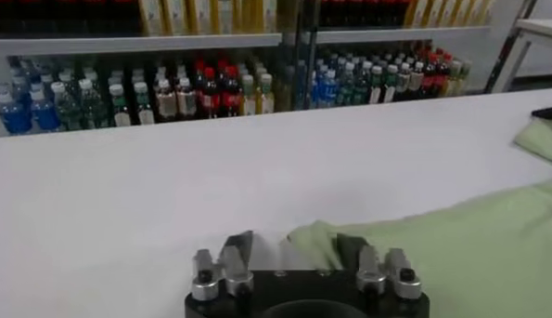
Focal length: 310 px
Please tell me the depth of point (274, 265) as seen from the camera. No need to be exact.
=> 22 centimeters or so.
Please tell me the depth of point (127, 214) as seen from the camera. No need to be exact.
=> 25 centimeters or so.
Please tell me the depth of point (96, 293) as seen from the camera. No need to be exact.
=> 19 centimeters or so.
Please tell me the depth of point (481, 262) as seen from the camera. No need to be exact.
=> 23 centimeters or so.
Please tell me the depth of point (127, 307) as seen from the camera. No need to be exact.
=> 18 centimeters or so.
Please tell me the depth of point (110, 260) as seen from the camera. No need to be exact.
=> 21 centimeters or so.
